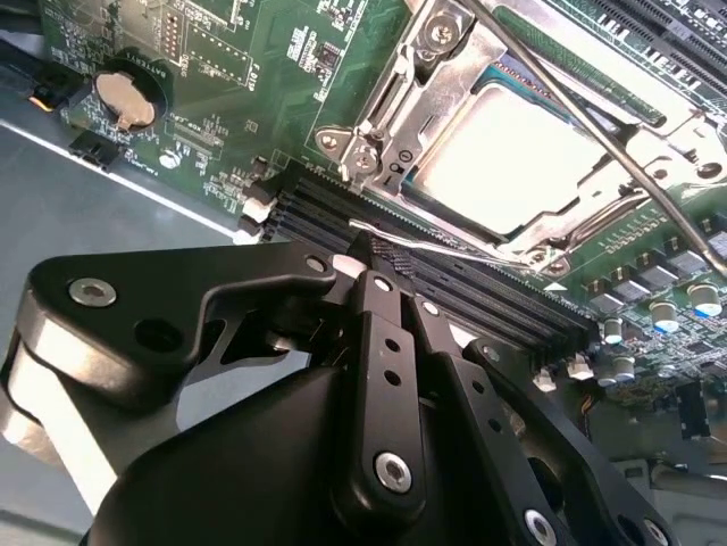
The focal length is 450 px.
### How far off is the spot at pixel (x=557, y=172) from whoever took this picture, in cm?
12.7 centimetres

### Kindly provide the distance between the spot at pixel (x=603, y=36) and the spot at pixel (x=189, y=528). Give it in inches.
4.8 inches

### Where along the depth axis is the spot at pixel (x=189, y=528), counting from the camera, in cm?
5.0 centimetres

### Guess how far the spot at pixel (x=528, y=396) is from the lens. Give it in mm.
108 millimetres

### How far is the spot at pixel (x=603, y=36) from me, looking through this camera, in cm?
10.2 centimetres

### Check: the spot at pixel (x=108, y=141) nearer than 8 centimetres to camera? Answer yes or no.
no

